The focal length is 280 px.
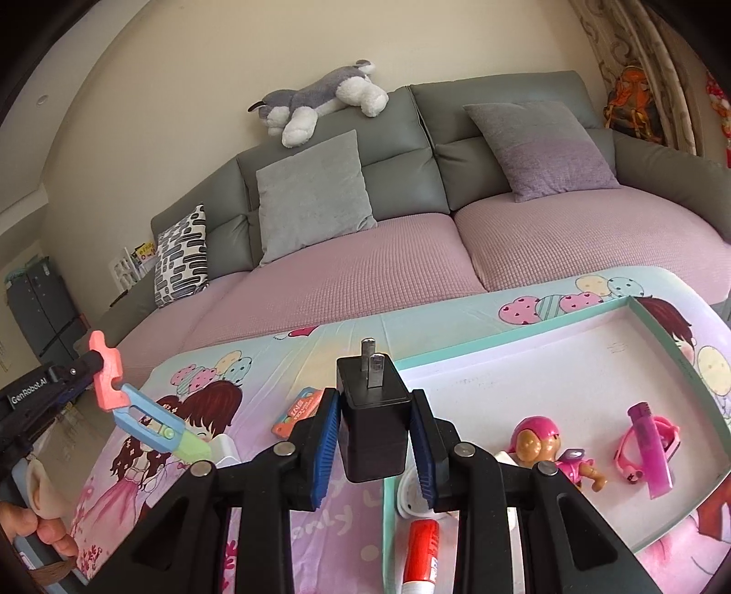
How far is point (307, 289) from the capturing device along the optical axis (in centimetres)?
59.7

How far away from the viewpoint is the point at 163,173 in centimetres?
120.8

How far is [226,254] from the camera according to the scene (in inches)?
42.31

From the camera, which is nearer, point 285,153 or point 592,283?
point 592,283

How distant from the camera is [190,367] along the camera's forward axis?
1.590 ft

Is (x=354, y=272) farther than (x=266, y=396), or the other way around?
(x=354, y=272)

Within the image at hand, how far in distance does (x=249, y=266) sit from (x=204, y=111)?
1026mm

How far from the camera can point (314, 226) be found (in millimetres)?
817

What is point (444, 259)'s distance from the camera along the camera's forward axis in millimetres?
533

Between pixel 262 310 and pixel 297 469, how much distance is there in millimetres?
576

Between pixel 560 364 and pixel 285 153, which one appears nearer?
pixel 560 364

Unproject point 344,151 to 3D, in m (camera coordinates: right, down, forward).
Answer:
(-0.087, -0.574, 0.818)

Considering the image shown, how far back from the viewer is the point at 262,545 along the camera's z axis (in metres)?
0.042

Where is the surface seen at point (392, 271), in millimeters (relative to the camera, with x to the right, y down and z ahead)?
(43, -99, 538)

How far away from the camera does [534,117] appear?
594mm

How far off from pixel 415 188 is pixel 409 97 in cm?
42.0

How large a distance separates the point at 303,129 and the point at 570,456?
1128mm

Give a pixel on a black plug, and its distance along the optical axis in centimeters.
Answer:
[373, 425], 10.7 centimeters

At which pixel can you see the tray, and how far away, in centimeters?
(503, 347), 26.4 centimeters
